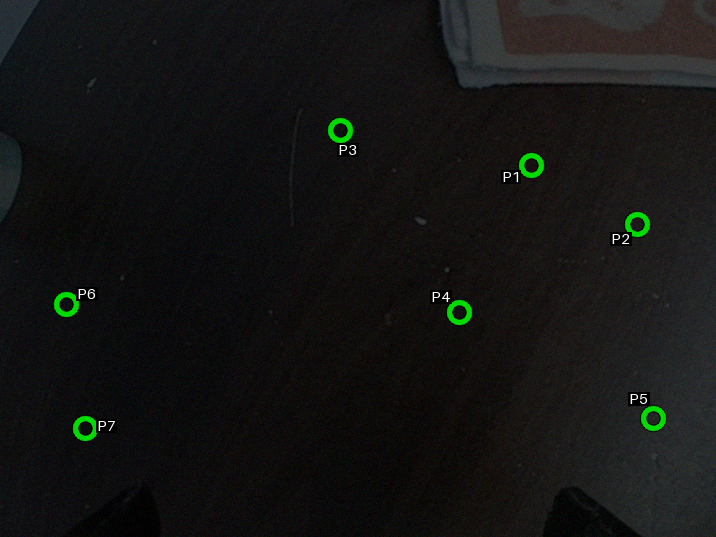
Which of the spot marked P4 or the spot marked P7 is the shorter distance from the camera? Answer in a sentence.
The spot marked P4 is closest.

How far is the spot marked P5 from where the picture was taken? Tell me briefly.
5.6 inches or so.

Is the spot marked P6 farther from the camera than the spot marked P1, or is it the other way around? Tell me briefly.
The spot marked P6.

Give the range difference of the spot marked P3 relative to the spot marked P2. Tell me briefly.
About 1.7 inches further away.

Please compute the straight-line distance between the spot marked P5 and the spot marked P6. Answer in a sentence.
They're about 11.4 inches apart.

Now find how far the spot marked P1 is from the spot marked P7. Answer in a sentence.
My estimate is 9.9 inches.

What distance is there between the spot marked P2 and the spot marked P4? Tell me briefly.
Around 3.0 inches.

